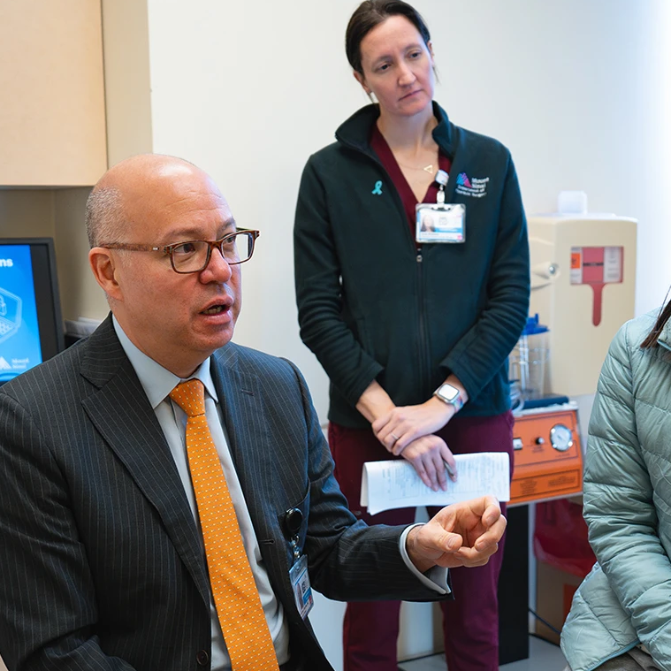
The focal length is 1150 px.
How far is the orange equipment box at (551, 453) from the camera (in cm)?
300.4
